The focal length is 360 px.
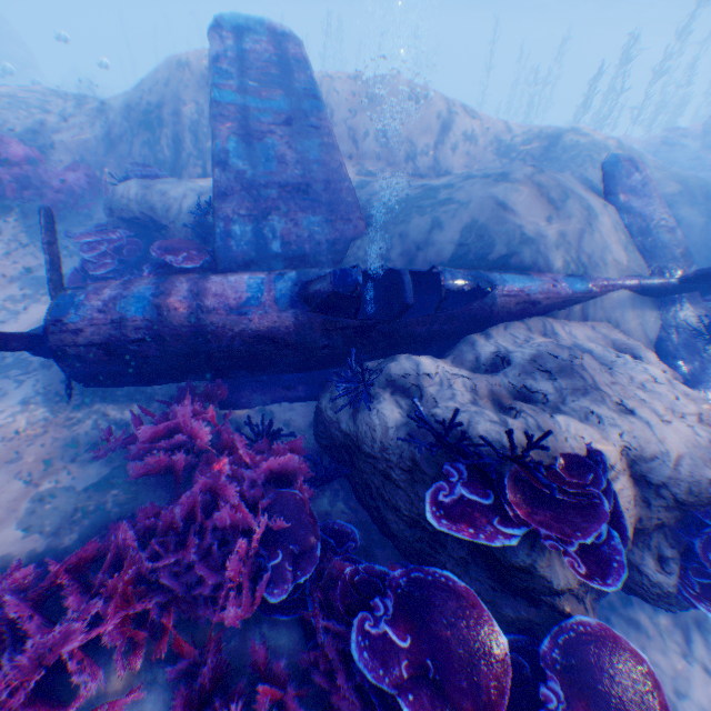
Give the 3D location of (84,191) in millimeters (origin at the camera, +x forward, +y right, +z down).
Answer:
(8898, -6771, -4102)

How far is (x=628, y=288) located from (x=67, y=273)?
9.77 metres

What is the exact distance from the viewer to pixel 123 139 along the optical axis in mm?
9219

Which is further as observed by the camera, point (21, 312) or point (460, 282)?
point (21, 312)

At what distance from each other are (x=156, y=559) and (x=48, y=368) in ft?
12.3

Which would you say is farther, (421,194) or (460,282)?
(421,194)

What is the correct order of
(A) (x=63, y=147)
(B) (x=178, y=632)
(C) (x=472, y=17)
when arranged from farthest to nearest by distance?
(C) (x=472, y=17)
(A) (x=63, y=147)
(B) (x=178, y=632)

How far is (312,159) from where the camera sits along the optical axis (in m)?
6.56

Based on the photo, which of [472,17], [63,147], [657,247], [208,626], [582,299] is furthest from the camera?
[472,17]

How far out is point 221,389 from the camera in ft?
16.4

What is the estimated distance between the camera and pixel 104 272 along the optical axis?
6.70 metres

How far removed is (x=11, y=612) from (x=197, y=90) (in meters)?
10.9

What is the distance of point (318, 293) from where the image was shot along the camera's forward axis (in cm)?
432

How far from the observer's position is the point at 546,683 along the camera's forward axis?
2785 millimetres

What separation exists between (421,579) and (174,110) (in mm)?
11303

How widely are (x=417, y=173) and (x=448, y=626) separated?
8858 mm

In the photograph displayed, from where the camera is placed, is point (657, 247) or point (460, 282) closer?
point (460, 282)

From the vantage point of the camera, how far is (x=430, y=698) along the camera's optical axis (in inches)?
95.5

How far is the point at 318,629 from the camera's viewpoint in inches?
117

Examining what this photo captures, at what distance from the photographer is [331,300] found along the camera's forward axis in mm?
4301

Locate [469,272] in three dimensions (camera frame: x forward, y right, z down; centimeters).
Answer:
(500, 160, -116)

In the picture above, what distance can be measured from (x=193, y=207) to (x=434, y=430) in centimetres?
652

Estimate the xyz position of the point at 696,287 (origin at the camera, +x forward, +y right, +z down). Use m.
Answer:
(5.60, 5.36, -1.08)
